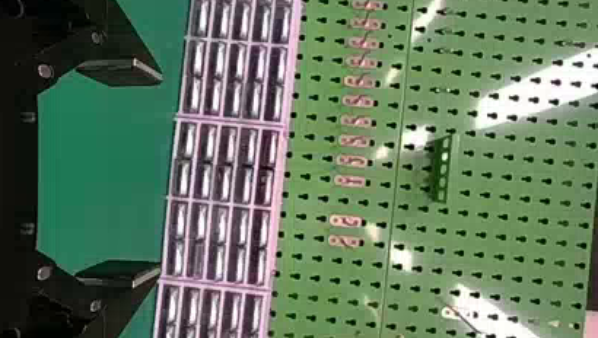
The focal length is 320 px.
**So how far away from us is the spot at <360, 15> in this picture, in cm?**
~79.7 cm

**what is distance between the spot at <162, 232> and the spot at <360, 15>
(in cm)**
~69.4 cm

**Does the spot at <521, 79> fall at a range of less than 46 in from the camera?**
Yep

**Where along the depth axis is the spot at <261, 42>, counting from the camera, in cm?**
~64.8 cm

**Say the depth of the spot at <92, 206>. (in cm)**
~42.6 cm

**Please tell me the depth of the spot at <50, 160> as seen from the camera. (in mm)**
~350 mm

